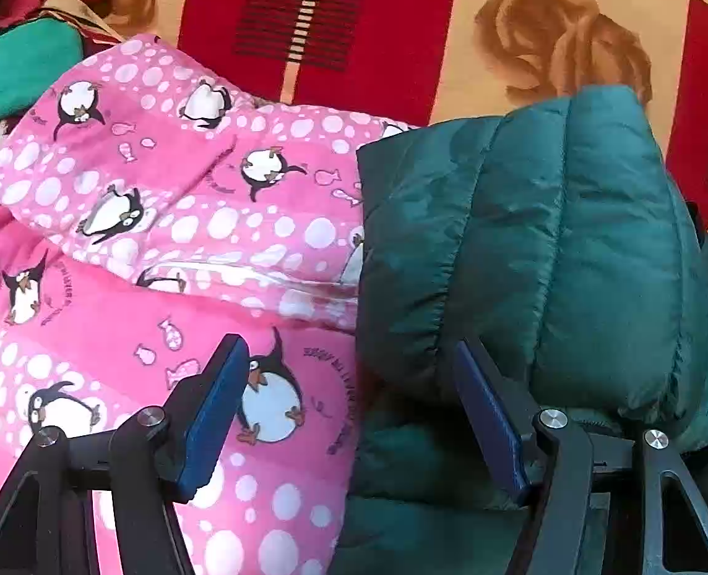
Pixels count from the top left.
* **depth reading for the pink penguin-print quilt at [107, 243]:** 20.9 centimeters
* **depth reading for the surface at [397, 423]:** 15.7 centimeters
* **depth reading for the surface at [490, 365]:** 9.9 centimeters
